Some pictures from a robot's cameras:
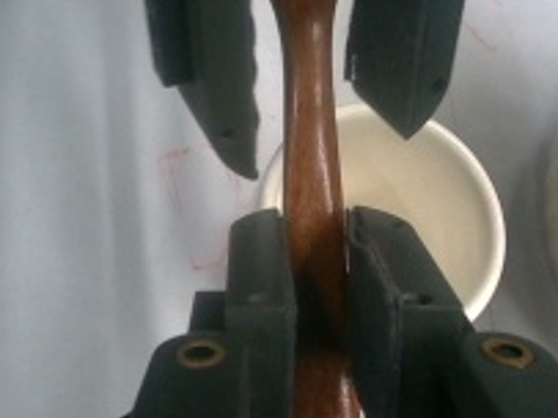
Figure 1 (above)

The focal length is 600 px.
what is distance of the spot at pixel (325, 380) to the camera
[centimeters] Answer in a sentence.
The spot at pixel (325, 380) has a depth from the camera of 9.0 cm.
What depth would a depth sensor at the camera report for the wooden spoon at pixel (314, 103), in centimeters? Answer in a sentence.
Measured from the camera, the wooden spoon at pixel (314, 103) is 9.6 cm away.
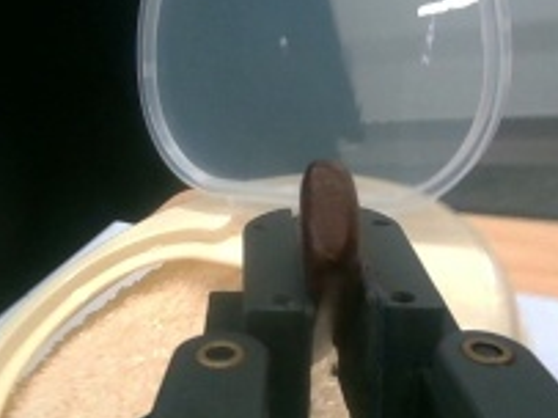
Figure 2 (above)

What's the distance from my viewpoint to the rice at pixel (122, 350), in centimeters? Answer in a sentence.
Measured from the camera, the rice at pixel (122, 350) is 22.5 cm away.
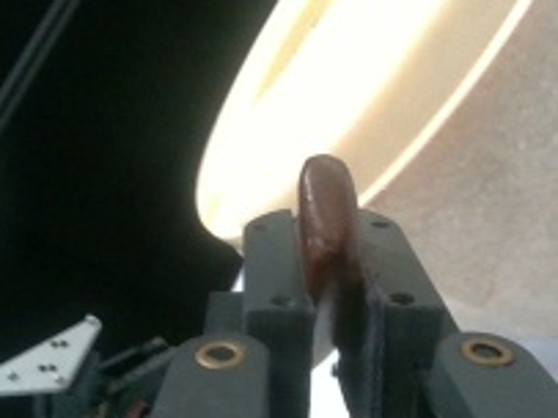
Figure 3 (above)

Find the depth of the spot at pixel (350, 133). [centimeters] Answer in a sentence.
From the look of it, the spot at pixel (350, 133) is 15.8 cm from the camera.
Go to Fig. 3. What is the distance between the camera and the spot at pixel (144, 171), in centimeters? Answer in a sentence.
The camera is separated from the spot at pixel (144, 171) by 125.9 cm.
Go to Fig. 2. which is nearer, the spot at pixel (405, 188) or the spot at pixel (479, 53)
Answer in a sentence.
Of the spot at pixel (405, 188) and the spot at pixel (479, 53), the camera is closer to the spot at pixel (479, 53).
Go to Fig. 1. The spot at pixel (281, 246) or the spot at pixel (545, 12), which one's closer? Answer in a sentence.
Of the spot at pixel (545, 12) and the spot at pixel (281, 246), the lower depth value goes to the spot at pixel (281, 246).
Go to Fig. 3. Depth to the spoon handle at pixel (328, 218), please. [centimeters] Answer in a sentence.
The camera is separated from the spoon handle at pixel (328, 218) by 9.0 cm.
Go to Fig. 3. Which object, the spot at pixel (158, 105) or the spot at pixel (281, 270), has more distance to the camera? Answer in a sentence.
Between the spot at pixel (281, 270) and the spot at pixel (158, 105), the one that lies farther from the camera is the spot at pixel (158, 105).
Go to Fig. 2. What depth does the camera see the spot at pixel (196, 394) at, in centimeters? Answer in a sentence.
From the lens, the spot at pixel (196, 394) is about 6.4 cm away.
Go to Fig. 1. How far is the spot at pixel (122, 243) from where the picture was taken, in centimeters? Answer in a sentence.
The range from the camera to the spot at pixel (122, 243) is 19.9 cm.
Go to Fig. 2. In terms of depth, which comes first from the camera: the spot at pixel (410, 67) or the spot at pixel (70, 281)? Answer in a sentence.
In the depth comparison of the spot at pixel (410, 67) and the spot at pixel (70, 281), the closer one is the spot at pixel (410, 67).
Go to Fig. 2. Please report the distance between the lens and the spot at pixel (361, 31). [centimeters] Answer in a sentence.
From the lens, the spot at pixel (361, 31) is about 19.5 cm away.
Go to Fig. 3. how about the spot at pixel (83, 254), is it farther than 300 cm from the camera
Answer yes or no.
No.
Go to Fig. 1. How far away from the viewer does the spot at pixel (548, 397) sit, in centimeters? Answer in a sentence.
Measured from the camera, the spot at pixel (548, 397) is 6.3 cm away.
